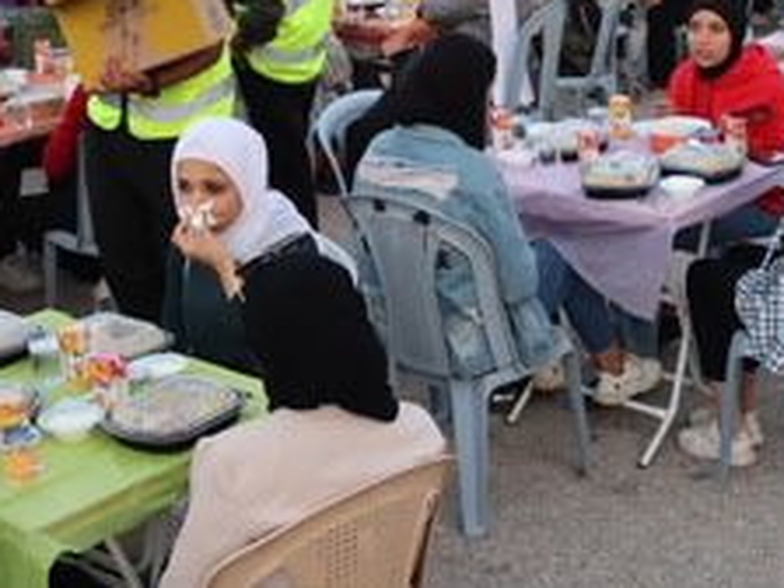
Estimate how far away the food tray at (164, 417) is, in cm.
294.5
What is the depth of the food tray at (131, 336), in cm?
337.9
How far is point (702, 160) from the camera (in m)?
4.605
